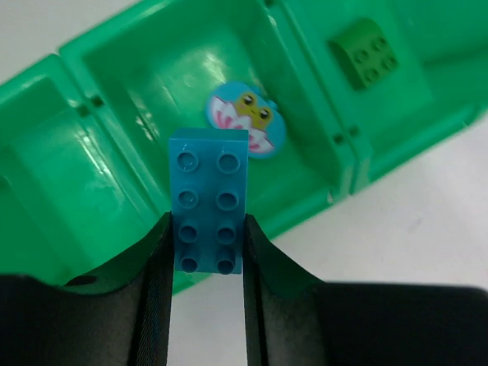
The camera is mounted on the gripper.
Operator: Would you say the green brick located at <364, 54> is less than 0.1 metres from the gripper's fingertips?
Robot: no
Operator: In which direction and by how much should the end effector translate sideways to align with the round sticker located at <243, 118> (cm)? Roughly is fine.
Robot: The horizontal offset in the image from the tool tip to the round sticker located at <243, 118> is 2 centimetres to the right.
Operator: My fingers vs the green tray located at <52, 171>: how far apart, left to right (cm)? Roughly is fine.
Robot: The lateral move that lines the hand up with the green tray located at <52, 171> is 13 centimetres to the left.
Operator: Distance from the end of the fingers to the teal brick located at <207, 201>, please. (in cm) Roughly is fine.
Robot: From the end effector fingertips to the teal brick located at <207, 201> it is 2 centimetres.
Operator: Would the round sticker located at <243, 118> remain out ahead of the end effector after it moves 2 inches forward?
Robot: yes
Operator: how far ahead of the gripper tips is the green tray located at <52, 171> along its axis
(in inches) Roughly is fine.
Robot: The approach depth from the fingertips to the green tray located at <52, 171> is about 3 inches.
